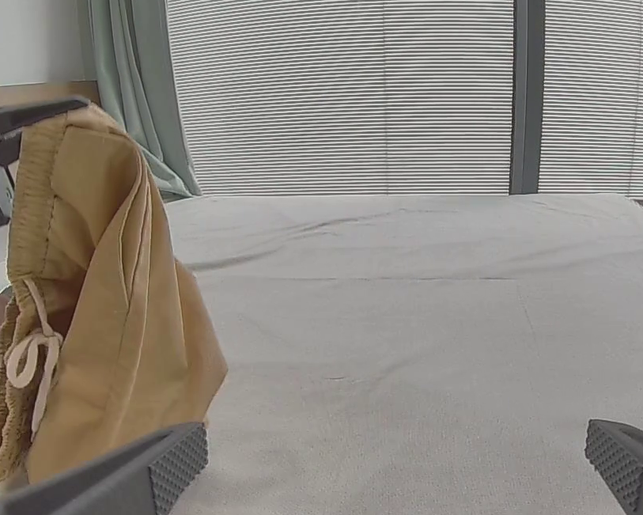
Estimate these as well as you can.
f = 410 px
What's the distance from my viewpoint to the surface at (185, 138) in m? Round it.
1.5 m
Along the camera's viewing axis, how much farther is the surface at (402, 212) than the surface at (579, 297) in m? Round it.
0.6 m
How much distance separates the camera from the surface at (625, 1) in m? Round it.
1.0 m
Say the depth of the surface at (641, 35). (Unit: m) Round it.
1.0 m
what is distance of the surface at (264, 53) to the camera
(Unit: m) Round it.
1.4 m
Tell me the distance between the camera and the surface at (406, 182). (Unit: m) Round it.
1.5 m
